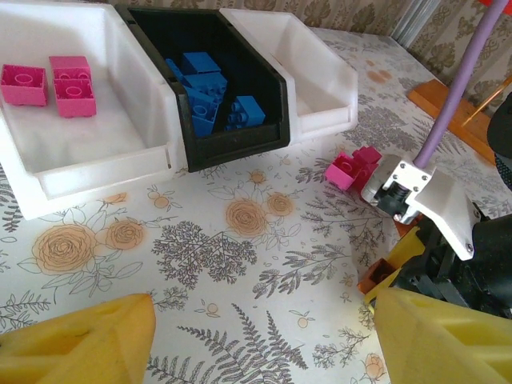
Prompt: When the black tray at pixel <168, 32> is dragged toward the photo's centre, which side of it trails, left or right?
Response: left

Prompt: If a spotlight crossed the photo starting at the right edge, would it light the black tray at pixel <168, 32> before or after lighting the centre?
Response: after

